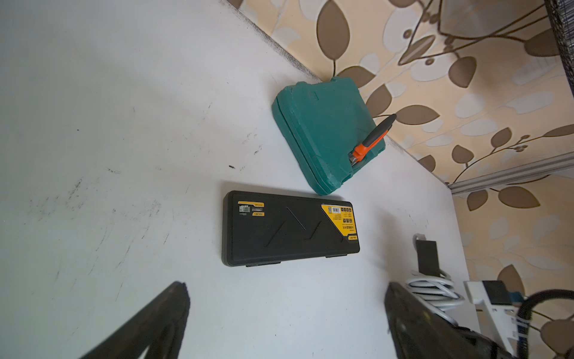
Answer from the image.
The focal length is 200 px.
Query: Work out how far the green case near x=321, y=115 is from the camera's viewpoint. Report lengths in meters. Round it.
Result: 0.37 meters.
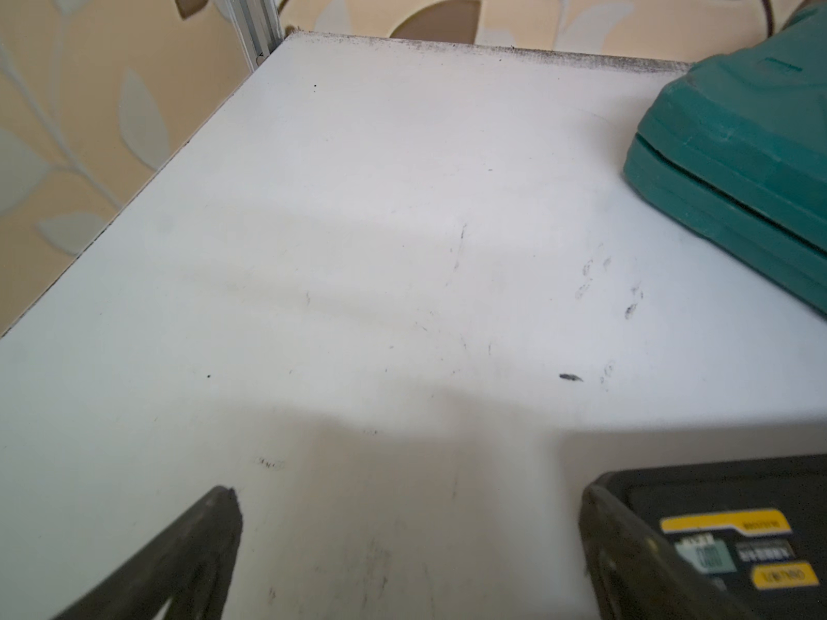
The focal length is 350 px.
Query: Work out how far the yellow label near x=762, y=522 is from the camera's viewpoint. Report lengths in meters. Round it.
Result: 0.11 meters.
